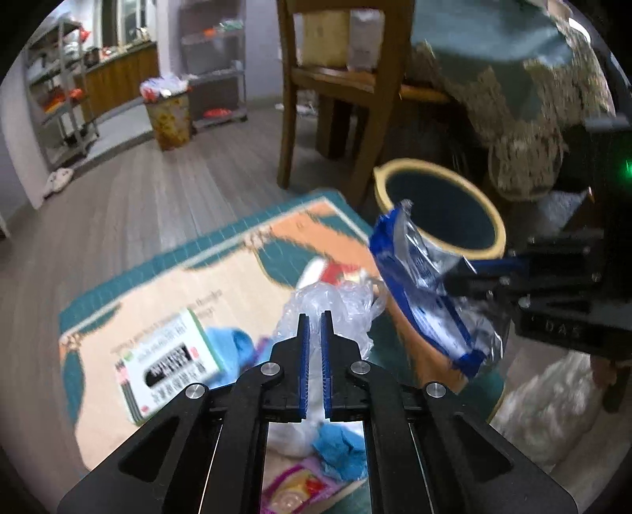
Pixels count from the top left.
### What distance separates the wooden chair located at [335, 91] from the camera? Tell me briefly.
42.3 cm from the camera.

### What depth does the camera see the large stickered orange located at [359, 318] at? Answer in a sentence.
I can't answer that: there isn't a large stickered orange in the photo.

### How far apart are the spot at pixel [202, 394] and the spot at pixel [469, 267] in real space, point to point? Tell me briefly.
Close to 16.7 cm.

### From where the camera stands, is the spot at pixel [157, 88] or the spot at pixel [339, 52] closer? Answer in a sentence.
That would be the spot at pixel [339, 52].

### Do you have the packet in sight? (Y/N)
Y.

